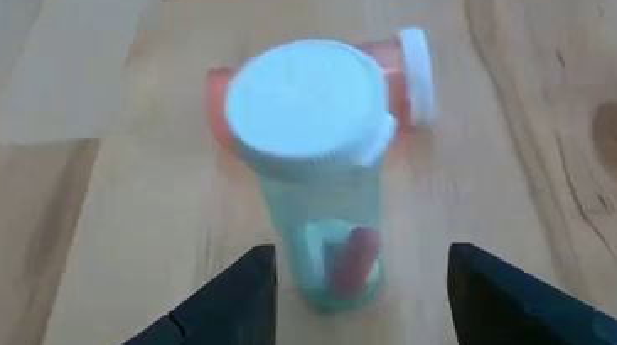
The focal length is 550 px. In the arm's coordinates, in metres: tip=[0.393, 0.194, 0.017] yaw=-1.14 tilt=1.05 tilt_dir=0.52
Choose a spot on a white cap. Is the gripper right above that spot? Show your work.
White cap: at (307, 101)
Going straight down, the gripper lands at: (371, 266)
Offset right in the image ≈ -0.007 m
Offset up in the image ≈ 0.009 m
Image right, in the arm's axes = (cos(yaw), sin(yaw)) = (cos(-1.14), sin(-1.14)) = (0.418, -0.909)
Image up, in the arm's axes = (-sin(yaw), cos(yaw)) = (0.909, 0.418)
Move = offset right * image right + offset up * image up = -0.007 * (0.418, -0.909) + 0.009 * (0.909, 0.418) = (0.005, 0.010) m
Goal = tip + move = (0.393, 0.194) + (0.005, 0.010) = (0.398, 0.204) m
Distance to move = sqrt(0.005^2 + 0.010^2) = 0.011 m
Lined up (within 0.02 m)? 0.011 < 0.02, so yes
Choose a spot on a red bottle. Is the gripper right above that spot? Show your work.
Red bottle: at (398, 79)
Going straight down, the gripper lands at: (371, 266)
Offset right in the image ≈ 0.011 m
Offset up in the image ≈ 0.057 m
Image right, in the arm's axes = (cos(yaw), sin(yaw)) = (cos(-1.14), sin(-1.14)) = (0.418, -0.909)
Image up, in the arm's axes = (-sin(yaw), cos(yaw)) = (0.909, 0.418)
Move = offset right * image right + offset up * image up = 0.011 * (0.418, -0.909) + 0.057 * (0.909, 0.418) = (0.056, 0.014) m
Goal = tip + move = (0.393, 0.194) + (0.056, 0.014) = (0.449, 0.208) m
Distance to move = sqrt(0.056^2 + 0.014^2) = 0.058 m
Lined up (within 0.02 m)? 0.058 >= 0.02, so no
